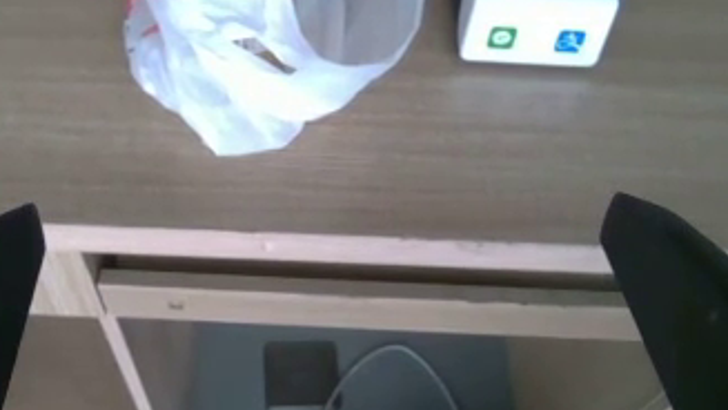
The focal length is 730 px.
Question: Give the depth of the spot at pixel (566, 94) relative to the camera.
(A) 87 cm (B) 31 cm (C) 52 cm (D) 146 cm
Answer: (C) 52 cm

Question: Tell me how far into the scene the spot at pixel (217, 139) sits, measured from the camera.
(A) 26 cm (B) 73 cm (C) 44 cm
Answer: (C) 44 cm

Question: What's the distance from my viewpoint to the spot at pixel (156, 266)?
(A) 51 cm (B) 84 cm
Answer: (A) 51 cm

Question: If I'm looking through this camera, how far away is the spot at pixel (70, 63)?
(A) 74 cm (B) 49 cm
Answer: (B) 49 cm

